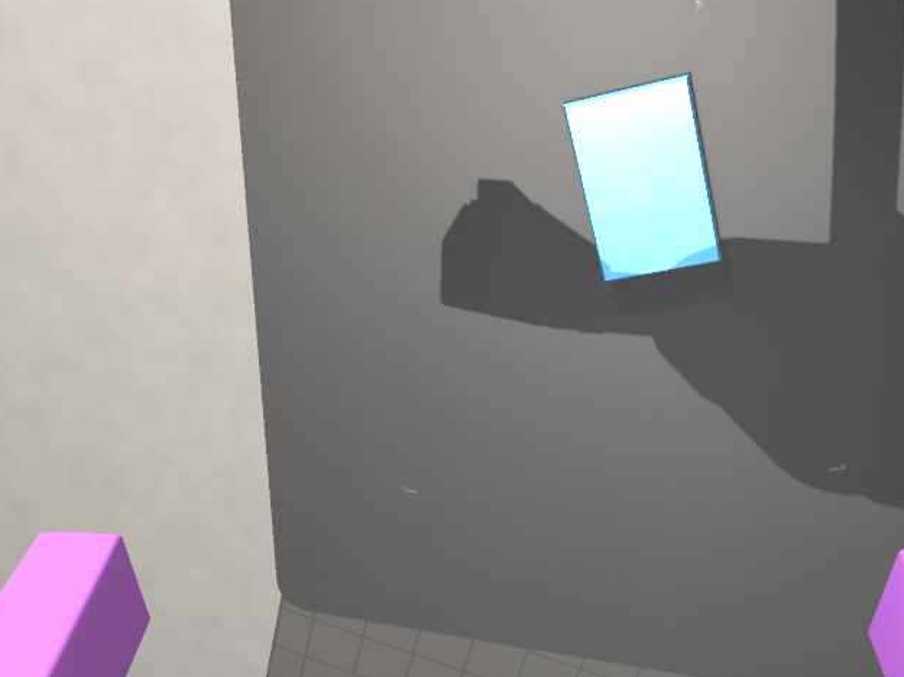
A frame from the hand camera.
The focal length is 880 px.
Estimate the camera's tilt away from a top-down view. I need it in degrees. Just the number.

28

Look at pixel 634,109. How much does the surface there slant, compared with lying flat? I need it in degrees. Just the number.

0

